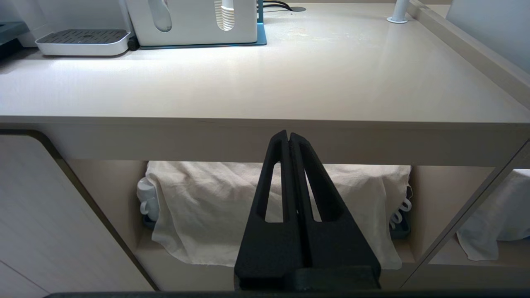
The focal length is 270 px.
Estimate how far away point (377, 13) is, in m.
0.817
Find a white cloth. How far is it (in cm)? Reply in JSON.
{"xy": [205, 189], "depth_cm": 75.3}
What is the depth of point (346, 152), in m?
0.457
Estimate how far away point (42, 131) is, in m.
0.460
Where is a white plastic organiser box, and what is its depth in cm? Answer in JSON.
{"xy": [172, 22], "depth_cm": 59.8}
